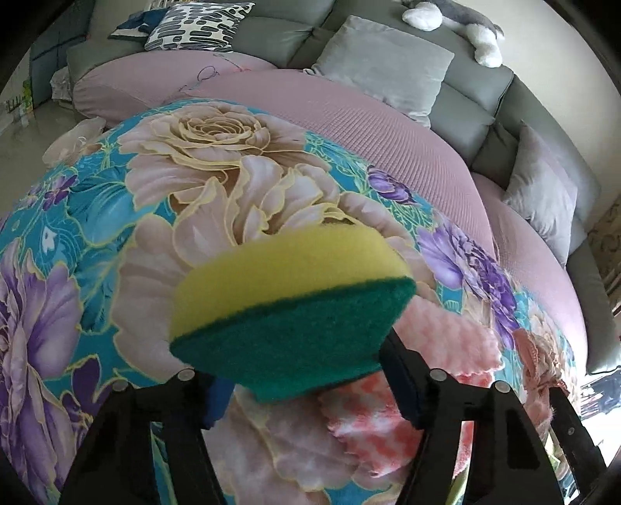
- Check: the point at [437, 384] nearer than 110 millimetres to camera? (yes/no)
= Yes
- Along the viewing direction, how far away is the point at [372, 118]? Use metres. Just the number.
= 0.413
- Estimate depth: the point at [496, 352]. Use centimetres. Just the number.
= 14.3
